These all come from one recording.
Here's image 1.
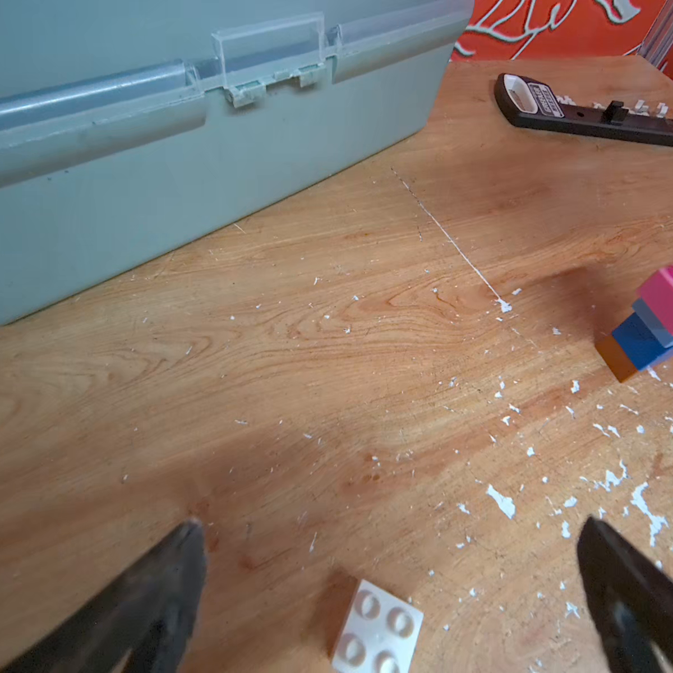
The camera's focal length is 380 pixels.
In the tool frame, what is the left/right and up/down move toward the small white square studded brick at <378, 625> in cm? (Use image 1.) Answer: left: 0.4 and down: 9.9
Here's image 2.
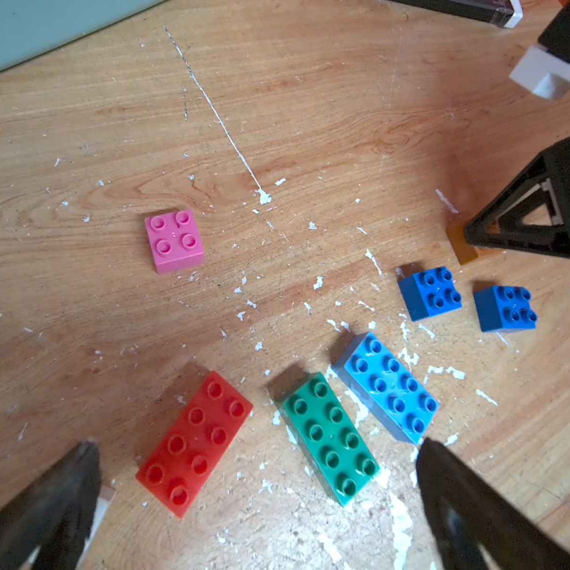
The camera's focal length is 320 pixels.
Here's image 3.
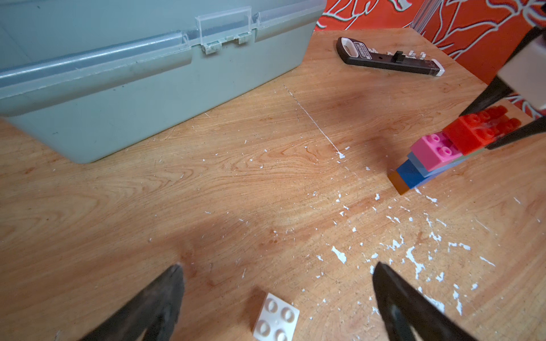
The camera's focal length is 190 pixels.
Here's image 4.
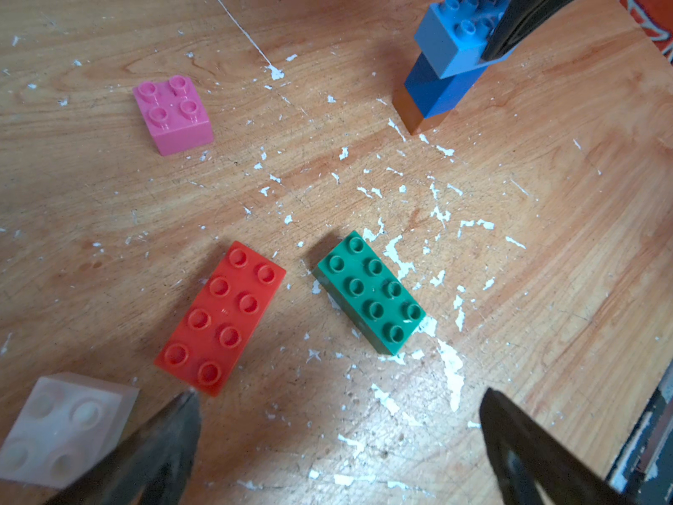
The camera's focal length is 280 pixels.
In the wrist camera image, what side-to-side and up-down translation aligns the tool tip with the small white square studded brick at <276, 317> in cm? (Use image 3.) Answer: left: 0.0 and down: 9.9
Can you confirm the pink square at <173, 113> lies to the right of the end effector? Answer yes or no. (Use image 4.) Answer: no
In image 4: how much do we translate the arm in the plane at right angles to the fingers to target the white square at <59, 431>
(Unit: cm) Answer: left: 10.8 and down: 2.3
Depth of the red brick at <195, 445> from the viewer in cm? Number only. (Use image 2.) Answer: 17.6
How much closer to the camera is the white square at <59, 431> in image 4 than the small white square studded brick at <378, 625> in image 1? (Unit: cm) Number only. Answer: 5.7
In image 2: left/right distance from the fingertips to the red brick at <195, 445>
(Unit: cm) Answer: left: 3.2
